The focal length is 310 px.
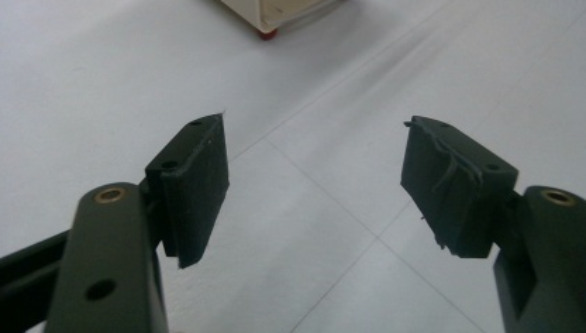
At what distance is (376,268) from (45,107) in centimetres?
23.9

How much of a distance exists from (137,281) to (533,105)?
26.4 cm

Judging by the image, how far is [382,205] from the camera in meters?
0.17

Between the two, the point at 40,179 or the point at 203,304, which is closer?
the point at 203,304

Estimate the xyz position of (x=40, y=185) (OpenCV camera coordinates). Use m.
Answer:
(-0.147, 0.011, 0.178)

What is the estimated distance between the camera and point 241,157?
0.623 ft

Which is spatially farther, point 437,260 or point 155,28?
point 155,28

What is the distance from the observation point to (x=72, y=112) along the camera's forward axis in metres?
0.21

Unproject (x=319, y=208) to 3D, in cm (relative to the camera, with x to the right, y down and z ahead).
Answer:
(1.5, 2.3, 17.2)

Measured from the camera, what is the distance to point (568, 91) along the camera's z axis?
222mm

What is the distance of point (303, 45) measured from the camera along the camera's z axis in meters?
0.25

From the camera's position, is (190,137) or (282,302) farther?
(282,302)

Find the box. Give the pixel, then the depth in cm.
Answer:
(279, 11), 23.3 cm

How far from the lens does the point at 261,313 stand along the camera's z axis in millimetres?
142

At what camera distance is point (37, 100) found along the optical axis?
0.21 meters

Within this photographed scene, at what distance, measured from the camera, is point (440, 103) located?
0.703 feet

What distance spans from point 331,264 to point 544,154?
0.514 ft

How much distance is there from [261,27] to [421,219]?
0.575 ft
